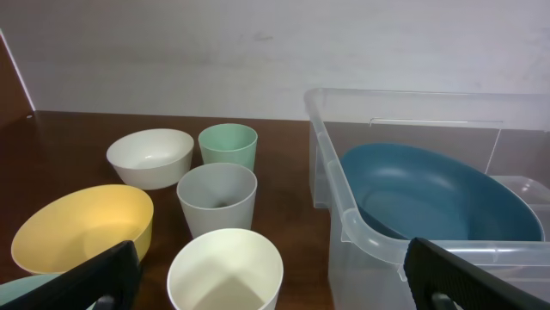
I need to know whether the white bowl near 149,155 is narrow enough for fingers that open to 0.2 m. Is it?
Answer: Yes
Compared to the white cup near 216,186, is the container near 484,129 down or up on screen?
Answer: Up
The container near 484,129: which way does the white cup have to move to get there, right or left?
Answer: Right
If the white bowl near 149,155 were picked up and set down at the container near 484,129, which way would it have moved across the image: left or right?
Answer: Right
